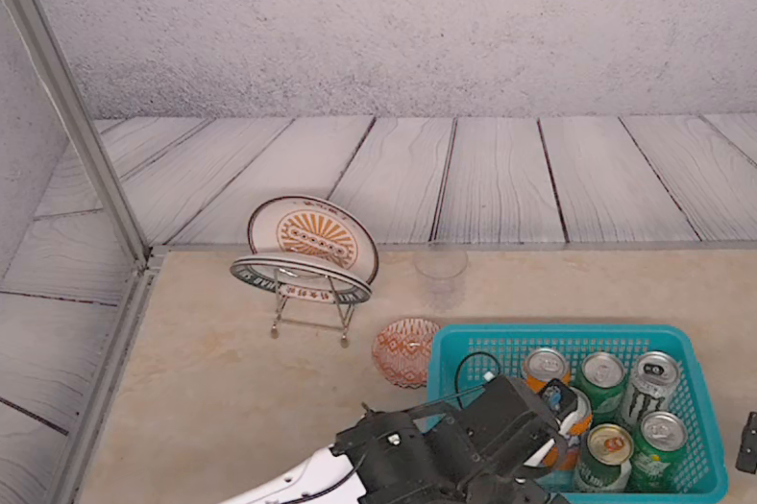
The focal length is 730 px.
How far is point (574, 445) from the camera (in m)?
0.90
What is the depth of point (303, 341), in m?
1.12
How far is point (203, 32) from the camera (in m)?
0.98
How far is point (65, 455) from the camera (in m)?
1.04
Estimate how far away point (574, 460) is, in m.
0.90
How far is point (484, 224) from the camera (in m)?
1.24
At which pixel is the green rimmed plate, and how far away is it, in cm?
(287, 275), 102.6 cm
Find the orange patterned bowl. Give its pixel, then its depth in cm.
(401, 348), 107.3 cm
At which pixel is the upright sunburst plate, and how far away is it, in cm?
(302, 226), 105.5 cm
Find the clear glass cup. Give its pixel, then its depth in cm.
(444, 267), 109.1 cm
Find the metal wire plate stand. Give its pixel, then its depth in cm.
(329, 301), 108.7 cm
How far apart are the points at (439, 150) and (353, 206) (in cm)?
18.4
